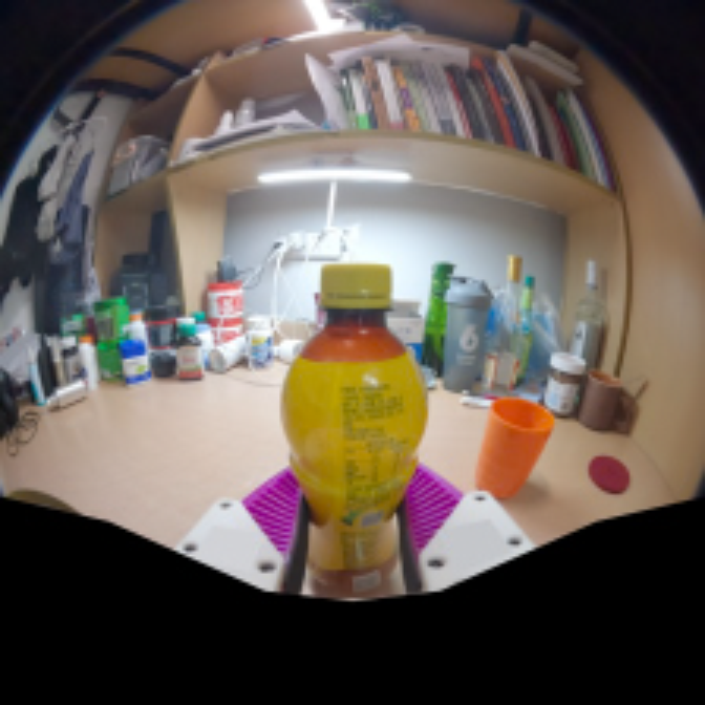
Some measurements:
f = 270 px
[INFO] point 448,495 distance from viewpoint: 9.7 centimetres
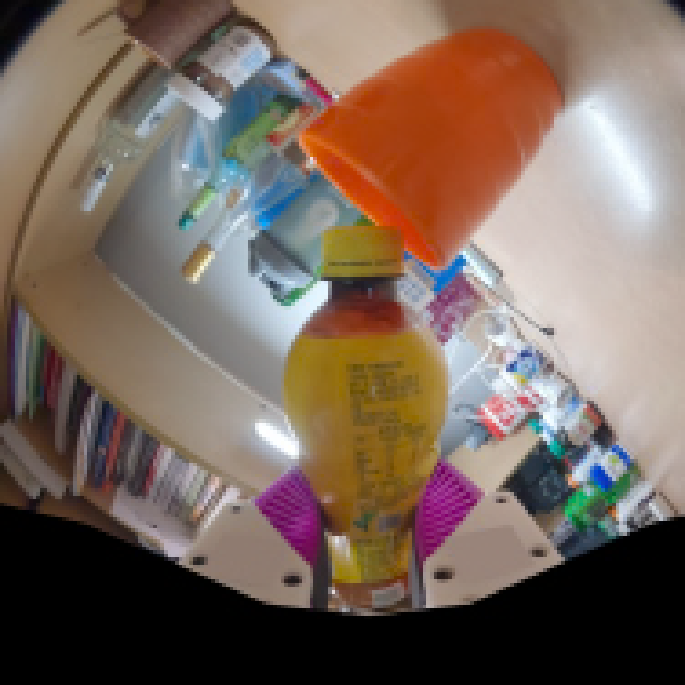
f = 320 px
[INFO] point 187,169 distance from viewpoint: 36.1 centimetres
